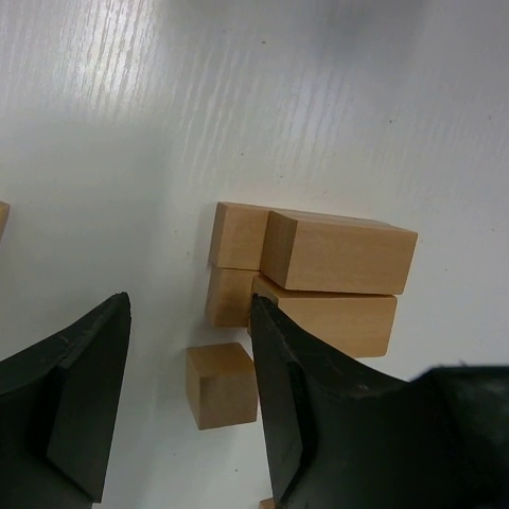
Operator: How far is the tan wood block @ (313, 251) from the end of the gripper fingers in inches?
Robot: Roughly 1.9 inches
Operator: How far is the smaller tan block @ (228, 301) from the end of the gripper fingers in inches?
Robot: Roughly 0.9 inches
